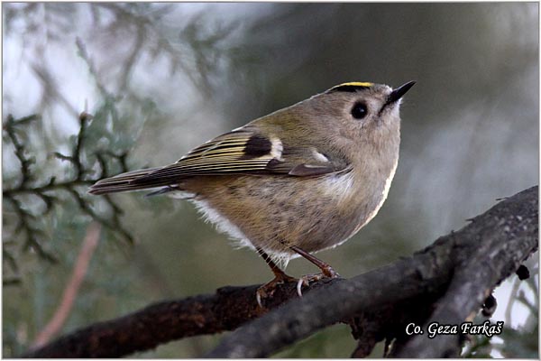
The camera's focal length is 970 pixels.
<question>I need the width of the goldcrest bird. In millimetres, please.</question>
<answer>44 millimetres</answer>
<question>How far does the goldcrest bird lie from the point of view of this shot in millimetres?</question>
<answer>247 millimetres</answer>
